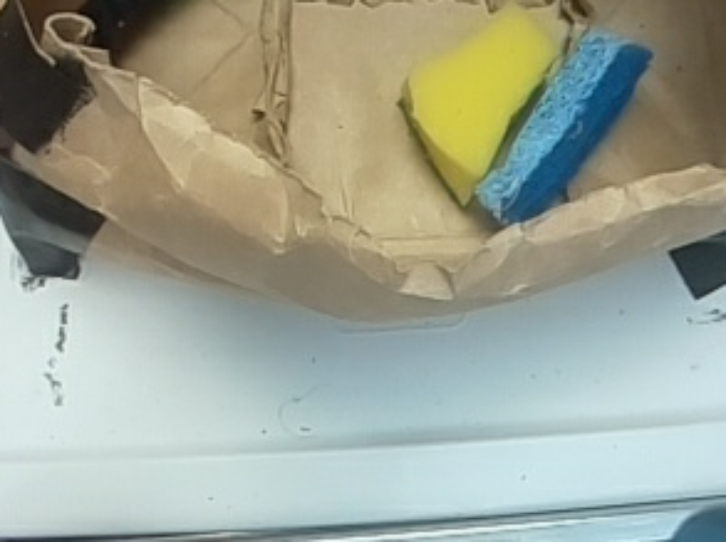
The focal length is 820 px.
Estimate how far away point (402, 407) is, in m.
0.29
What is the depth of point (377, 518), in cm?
28.6
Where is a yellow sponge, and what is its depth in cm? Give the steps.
Pixel: (467, 95)
Opposite edges: (429, 155), (517, 9)
Span in pixels = √((517 - 429)² + (155 - 9)²) = 170 px
Actual span ≈ 6.0 cm
Distance = focal length × actual span / span in pixels = 820 × 6.0 / 170 = 28.9 cm
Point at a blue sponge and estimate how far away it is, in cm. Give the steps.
Pixel: (593, 82)
Opposite edges: (500, 218), (622, 44)
Span in pixels = √((622 - 500)² + (218 - 44)²) = 213 px
Actual span ≈ 6.7 cm
Distance = focal length × actual span / span in pixels = 820 × 6.7 / 213 = 25.8 cm
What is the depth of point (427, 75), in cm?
27.9
